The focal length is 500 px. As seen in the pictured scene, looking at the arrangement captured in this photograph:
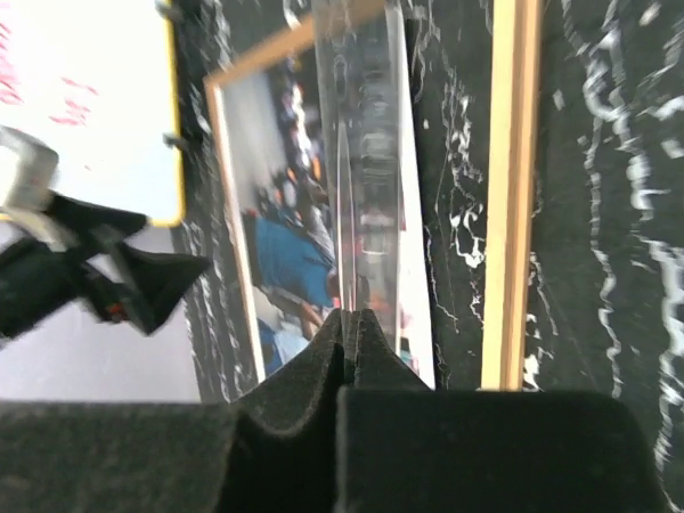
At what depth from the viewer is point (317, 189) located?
470mm

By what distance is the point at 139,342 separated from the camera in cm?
80.0

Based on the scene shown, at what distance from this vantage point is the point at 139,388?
0.802 meters

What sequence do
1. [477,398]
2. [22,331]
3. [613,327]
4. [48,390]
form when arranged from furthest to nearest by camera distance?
1. [48,390]
2. [22,331]
3. [613,327]
4. [477,398]

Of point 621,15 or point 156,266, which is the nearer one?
point 621,15

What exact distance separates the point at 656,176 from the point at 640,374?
0.368ft

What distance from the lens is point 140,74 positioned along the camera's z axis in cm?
61.8

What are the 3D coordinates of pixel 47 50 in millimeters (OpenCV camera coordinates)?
(-344, -241, 601)

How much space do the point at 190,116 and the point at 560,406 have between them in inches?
27.02

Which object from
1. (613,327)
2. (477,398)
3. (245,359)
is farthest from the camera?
(245,359)

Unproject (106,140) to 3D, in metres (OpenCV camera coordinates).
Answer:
(-0.295, -0.146, 0.642)

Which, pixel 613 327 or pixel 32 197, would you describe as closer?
pixel 613 327

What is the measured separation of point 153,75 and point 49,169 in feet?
1.120

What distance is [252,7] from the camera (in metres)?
0.509

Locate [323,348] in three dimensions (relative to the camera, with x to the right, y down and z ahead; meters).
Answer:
(-0.004, 0.020, 0.106)

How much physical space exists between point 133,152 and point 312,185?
0.304 meters

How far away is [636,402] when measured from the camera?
0.897 feet

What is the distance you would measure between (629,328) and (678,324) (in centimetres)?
2.6

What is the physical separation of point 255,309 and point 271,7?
1.086 feet

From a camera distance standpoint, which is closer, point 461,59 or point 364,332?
point 364,332

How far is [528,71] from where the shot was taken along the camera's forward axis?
0.291 m

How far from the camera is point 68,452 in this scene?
1.26 inches

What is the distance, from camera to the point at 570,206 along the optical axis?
286 millimetres
